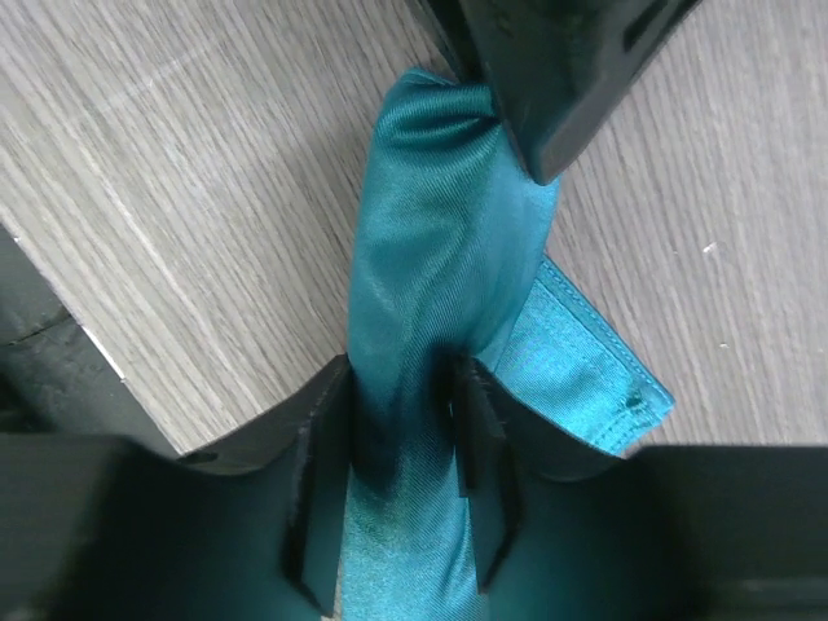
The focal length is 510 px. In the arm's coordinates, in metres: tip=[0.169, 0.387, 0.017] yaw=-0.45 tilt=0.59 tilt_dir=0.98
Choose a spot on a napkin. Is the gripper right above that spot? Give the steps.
Napkin: at (434, 272)
Going straight down, the gripper lands at: (406, 371)
Gap right in the image ~ 0.004 m
Gap up in the image ~ 0.035 m
Image right, in the arm's axes = (cos(yaw), sin(yaw)) = (cos(-0.45), sin(-0.45)) = (0.900, -0.435)
Image up, in the arm's axes = (-sin(yaw), cos(yaw)) = (0.435, 0.900)
Move = gap right * image right + gap up * image up = 0.004 * (0.900, -0.435) + 0.035 * (0.435, 0.900) = (0.019, 0.030) m
Goal = tip + move = (0.169, 0.387) + (0.019, 0.030) = (0.188, 0.417) m
Distance to move = sqrt(0.019**2 + 0.030**2) = 0.036 m
Lined up (within 0.02 m)? 0.036 >= 0.02, so no
